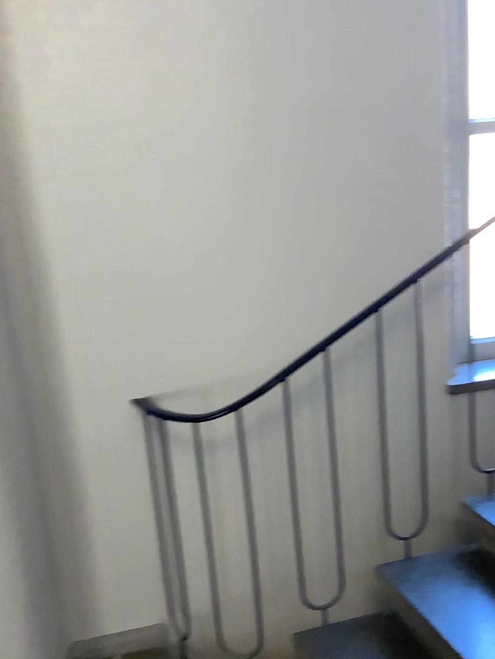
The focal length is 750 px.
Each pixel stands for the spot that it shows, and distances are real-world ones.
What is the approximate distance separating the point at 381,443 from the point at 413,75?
1271 mm

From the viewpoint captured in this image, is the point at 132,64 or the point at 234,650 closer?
the point at 132,64

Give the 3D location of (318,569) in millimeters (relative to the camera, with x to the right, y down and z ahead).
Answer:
(263, 891, 2730)

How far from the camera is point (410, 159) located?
2536 mm

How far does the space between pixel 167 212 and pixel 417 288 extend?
0.90 metres

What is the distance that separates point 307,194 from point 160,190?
48 centimetres

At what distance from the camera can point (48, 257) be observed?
7.66 ft

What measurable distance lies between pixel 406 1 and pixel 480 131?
1.98 ft

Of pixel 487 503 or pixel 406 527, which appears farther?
pixel 406 527

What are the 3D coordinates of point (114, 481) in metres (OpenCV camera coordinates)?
(-0.45, 0.52, 2.52)

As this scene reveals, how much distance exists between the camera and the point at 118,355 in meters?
2.45

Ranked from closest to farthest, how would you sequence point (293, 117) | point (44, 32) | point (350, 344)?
point (44, 32), point (293, 117), point (350, 344)

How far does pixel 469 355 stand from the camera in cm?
283

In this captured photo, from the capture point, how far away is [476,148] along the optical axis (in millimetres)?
2841

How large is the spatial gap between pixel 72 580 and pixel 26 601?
239 mm

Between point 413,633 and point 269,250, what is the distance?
1.26 meters

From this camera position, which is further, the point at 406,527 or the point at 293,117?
the point at 406,527

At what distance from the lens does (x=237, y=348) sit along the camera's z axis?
8.30 feet

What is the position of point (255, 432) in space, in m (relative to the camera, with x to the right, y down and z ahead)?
(0.03, 0.36, 2.59)

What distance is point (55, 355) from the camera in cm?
238

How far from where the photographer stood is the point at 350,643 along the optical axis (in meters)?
2.32

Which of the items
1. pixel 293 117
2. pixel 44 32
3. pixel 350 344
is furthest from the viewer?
pixel 350 344

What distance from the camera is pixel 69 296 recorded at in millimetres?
2385
